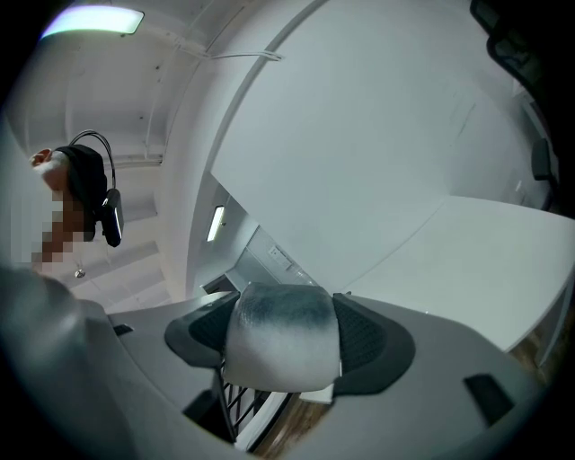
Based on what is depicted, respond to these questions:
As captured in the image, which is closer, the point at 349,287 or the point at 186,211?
the point at 349,287

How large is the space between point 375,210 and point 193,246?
7.040 ft

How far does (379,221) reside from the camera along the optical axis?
59.2 cm

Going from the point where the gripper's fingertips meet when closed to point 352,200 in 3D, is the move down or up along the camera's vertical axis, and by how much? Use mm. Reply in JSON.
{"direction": "up", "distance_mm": 188}

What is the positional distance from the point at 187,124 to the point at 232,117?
2.470 ft

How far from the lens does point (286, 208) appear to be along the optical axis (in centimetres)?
83.3

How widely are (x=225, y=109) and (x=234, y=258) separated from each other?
470.9cm

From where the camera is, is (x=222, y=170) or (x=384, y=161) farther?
(x=222, y=170)

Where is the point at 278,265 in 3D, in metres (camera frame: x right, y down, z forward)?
(-0.220, 1.134, 3.940)

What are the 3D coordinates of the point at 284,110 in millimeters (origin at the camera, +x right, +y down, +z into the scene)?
(-6, -693, 658)

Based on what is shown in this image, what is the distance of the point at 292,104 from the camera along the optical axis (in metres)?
0.625

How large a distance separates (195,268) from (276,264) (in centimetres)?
227.3

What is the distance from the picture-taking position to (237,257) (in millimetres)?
4731

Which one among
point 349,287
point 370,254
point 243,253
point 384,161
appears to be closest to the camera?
point 384,161

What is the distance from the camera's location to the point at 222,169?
1.021 meters

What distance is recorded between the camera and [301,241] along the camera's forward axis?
0.843 m

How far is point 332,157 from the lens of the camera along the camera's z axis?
24.52 inches

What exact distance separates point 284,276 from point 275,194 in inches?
139.02

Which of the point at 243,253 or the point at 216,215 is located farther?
the point at 243,253

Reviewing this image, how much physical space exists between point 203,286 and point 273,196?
481.2cm

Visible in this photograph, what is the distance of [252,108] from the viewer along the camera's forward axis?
29.16 inches

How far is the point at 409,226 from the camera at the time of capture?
52.2 cm

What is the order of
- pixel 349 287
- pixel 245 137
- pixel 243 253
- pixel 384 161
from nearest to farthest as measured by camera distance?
1. pixel 384 161
2. pixel 349 287
3. pixel 245 137
4. pixel 243 253

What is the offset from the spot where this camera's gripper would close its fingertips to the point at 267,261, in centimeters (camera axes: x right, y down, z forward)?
(-55.7, 101.8, 400.4)

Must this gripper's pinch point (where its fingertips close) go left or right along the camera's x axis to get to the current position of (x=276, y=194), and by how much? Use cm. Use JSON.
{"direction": "left", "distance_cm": 5.1}

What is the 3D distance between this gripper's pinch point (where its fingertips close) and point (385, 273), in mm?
655

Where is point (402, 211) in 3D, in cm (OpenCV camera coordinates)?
(55.6, -7.6, 52.6)
